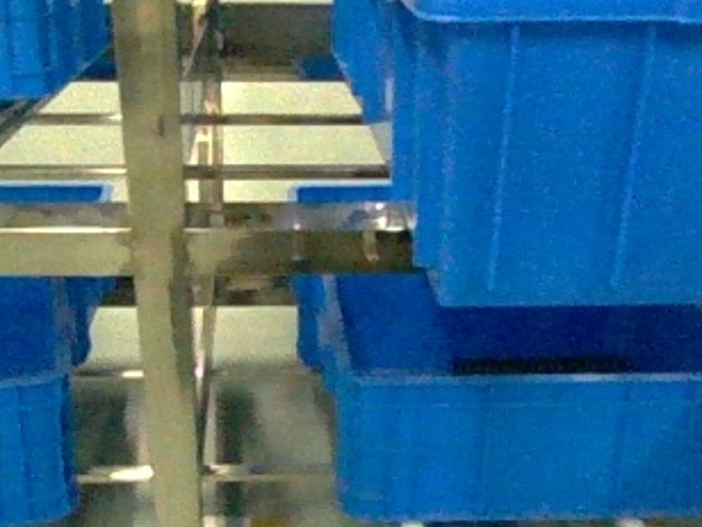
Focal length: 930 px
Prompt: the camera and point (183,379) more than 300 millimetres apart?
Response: Yes.

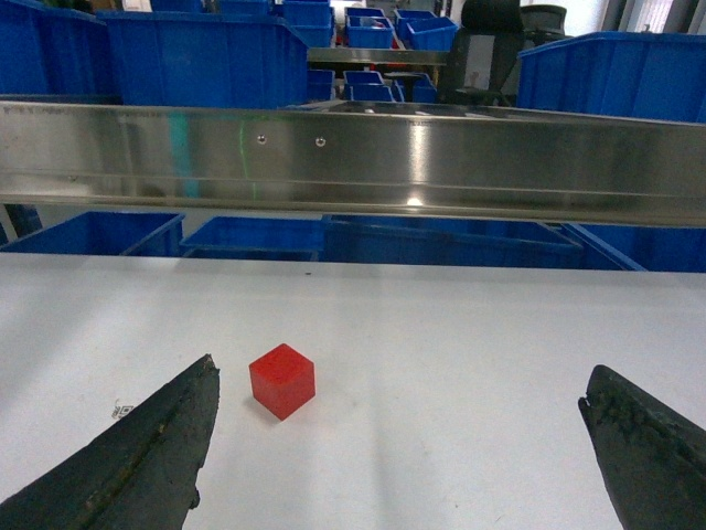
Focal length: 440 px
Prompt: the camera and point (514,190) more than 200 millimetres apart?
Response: Yes.

